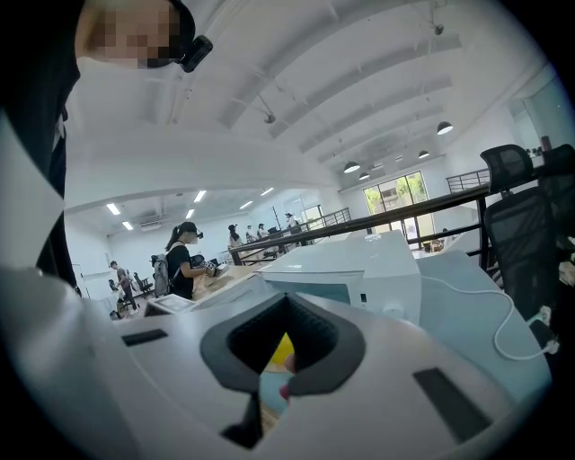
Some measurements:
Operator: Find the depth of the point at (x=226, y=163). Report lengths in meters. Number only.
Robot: 2.581
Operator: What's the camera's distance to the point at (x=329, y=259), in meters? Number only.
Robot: 0.366
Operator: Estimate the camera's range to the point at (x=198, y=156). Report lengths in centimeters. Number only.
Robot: 212.6
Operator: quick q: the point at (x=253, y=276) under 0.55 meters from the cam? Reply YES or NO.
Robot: YES
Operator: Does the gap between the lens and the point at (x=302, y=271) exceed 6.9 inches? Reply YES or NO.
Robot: YES
